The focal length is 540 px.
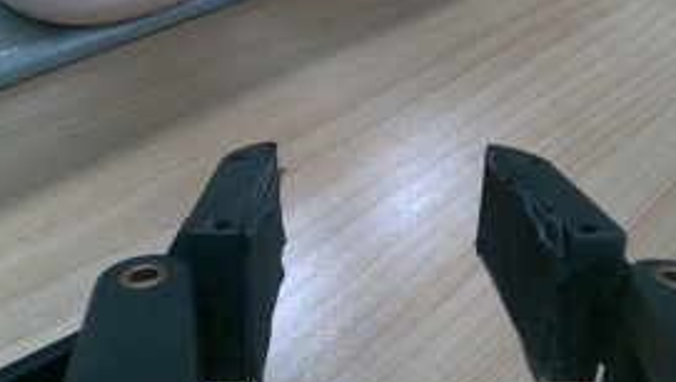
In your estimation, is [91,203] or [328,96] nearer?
[91,203]

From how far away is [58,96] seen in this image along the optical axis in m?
0.186

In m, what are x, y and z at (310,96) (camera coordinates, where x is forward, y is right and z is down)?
(0.208, -0.010, -0.036)

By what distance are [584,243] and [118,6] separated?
0.166m

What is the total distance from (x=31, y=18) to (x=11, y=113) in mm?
38

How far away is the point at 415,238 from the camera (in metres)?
0.182

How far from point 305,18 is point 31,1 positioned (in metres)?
0.102

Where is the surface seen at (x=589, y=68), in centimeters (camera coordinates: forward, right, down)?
(24.9, 11.7, -5.7)

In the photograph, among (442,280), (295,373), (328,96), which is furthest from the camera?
(328,96)

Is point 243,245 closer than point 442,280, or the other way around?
point 243,245

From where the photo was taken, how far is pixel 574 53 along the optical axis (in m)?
0.253

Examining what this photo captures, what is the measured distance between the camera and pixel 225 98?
200 millimetres

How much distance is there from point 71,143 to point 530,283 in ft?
0.498

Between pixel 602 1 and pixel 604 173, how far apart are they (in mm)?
119

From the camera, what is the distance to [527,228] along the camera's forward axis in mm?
88

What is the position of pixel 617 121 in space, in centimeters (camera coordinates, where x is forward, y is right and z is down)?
(23.3, 12.2, -3.0)

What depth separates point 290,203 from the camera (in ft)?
0.592

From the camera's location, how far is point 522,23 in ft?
0.845

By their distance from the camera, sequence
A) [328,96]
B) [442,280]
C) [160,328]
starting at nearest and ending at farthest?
[160,328], [442,280], [328,96]

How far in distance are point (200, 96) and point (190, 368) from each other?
0.499 ft

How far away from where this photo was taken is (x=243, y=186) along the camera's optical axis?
93 mm

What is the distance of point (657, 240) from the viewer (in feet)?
0.657

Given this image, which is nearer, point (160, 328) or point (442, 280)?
point (160, 328)
